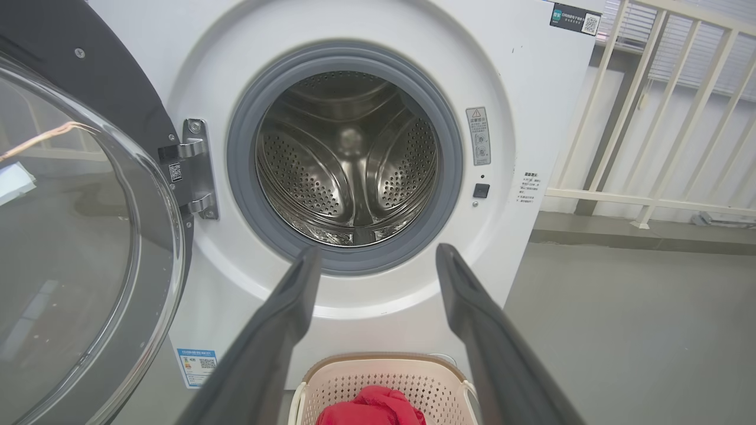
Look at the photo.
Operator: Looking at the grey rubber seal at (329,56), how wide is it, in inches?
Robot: 13.3 in.
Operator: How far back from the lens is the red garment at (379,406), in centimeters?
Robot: 47.9 cm.
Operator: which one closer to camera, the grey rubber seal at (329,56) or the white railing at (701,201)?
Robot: The grey rubber seal.
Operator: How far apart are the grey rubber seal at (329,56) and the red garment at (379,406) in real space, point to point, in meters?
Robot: 0.534 m.
